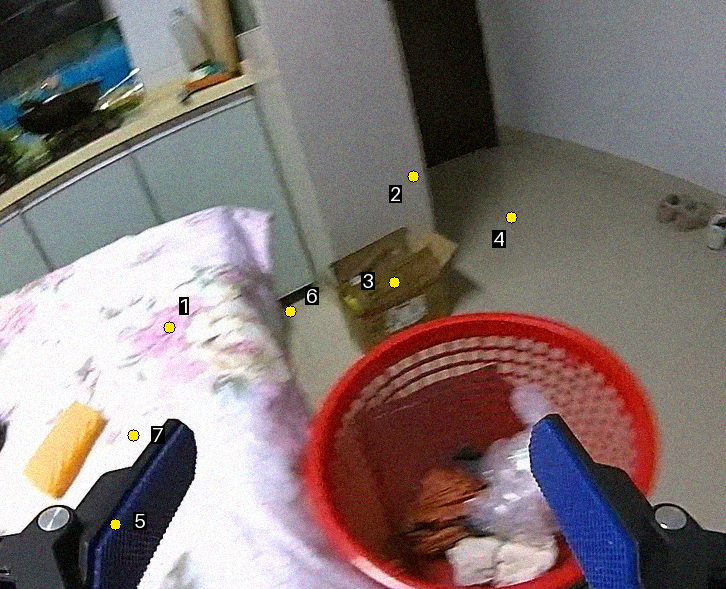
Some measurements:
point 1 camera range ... 0.4m.
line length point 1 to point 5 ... 0.3m.
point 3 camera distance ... 1.2m.
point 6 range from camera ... 1.6m.
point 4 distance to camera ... 1.7m.
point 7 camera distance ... 0.3m.
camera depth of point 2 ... 1.3m.
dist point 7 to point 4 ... 1.7m.
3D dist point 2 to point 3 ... 0.3m.
